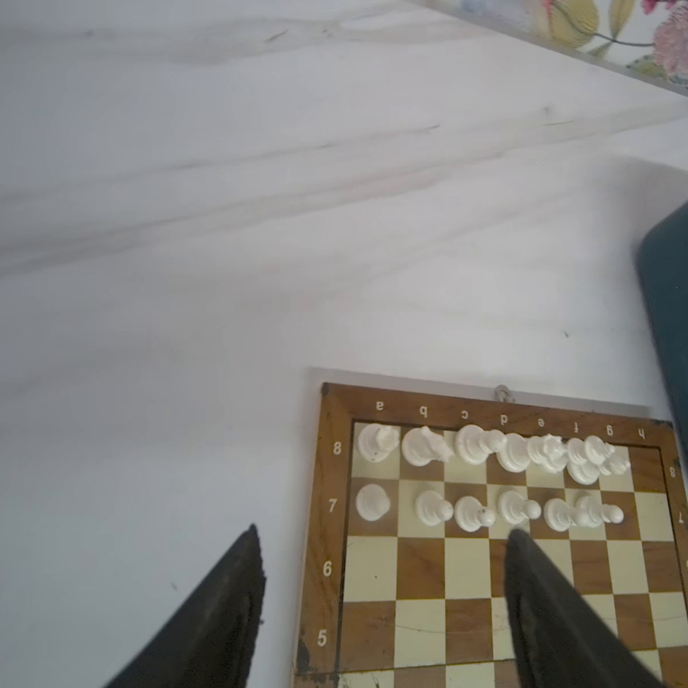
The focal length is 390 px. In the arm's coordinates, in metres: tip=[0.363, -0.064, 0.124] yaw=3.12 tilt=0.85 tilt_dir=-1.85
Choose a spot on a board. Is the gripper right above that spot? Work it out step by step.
Board: at (403, 614)
Going straight down, the gripper lands at: (323, 521)
Offset right in the picture ≈ 0.040 m
Offset up in the picture ≈ -0.038 m
Picture right, in the arm's axes = (cos(yaw), sin(yaw)) = (cos(3.12), sin(3.12)) = (-1.000, 0.022)
Picture up, in the arm's axes = (-sin(yaw), cos(yaw)) = (-0.022, -1.000)
Move = offset right × picture right + offset up × picture up = 0.040 × (-1.000, 0.022) + (-0.038) × (-0.022, -1.000) = (-0.039, 0.039) m
Goal = tip + move = (0.363, -0.064) + (-0.039, 0.039) = (0.324, -0.025) m
Length of the move = √((-0.039)² + 0.039²) = 0.055 m
Lined up (within 0.02 m)? 0.055 ≥ 0.02, so no
